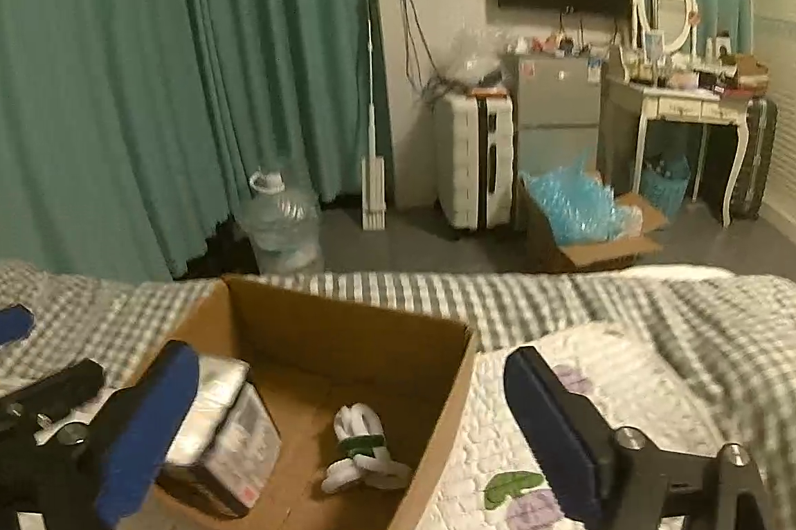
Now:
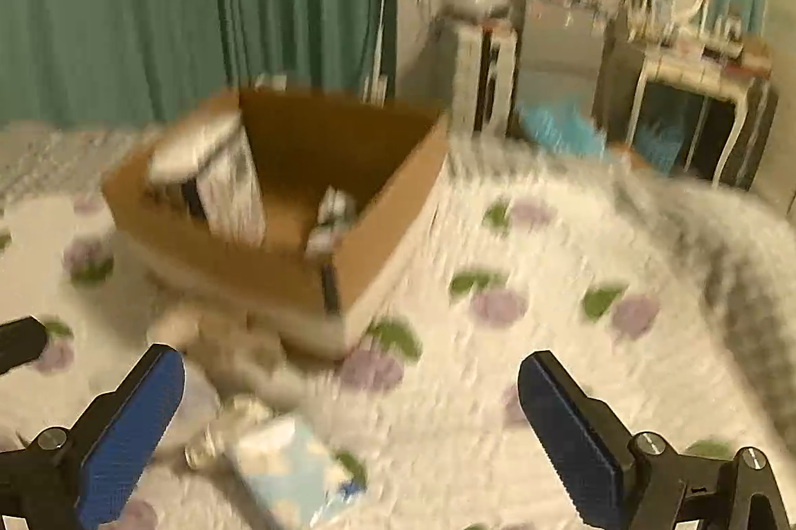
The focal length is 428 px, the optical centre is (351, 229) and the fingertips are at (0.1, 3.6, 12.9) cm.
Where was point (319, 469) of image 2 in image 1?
out of view
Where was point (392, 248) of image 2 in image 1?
[425, 508]
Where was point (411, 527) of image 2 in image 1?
out of view
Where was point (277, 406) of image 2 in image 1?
out of view
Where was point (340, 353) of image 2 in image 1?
out of view
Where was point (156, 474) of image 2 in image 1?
out of view
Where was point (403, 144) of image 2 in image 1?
[434, 376]
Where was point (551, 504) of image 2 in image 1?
out of view
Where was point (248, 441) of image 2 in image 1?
out of view
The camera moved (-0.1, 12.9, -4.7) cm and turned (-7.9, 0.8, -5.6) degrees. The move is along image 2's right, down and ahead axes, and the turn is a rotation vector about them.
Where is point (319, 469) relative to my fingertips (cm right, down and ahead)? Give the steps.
Match in image 1: out of view, so can't triangulate
Depth: about 20.4 cm
Right of the camera: about -1.7 cm
Down from the camera: about 13.0 cm
Offset = (right, down, depth) - fingertips = (-1.7, 13.0, 20.4) - (0.1, 3.6, 12.9) = (-1.8, 9.4, 7.5) cm
Would the fingertips close on that exact spot? no
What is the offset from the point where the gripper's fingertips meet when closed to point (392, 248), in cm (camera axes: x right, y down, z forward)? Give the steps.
Match in image 1: (425, 508)
Lens distortion: too large to triangulate
Depth: about 28.5 cm
Right of the camera = (x - centre x) * depth / focal length = (392 - 351) * 28.5 / 428 = 2.7 cm
Down from the camera = (y - centre y) * depth / focal length = (248 - 229) * 28.5 / 428 = 1.3 cm
Offset = (right, down, depth) - fingertips = (2.7, 1.3, 28.5) - (0.1, 3.6, 12.9) = (2.6, -2.3, 15.6) cm
Would the fingertips close on that exact spot? no
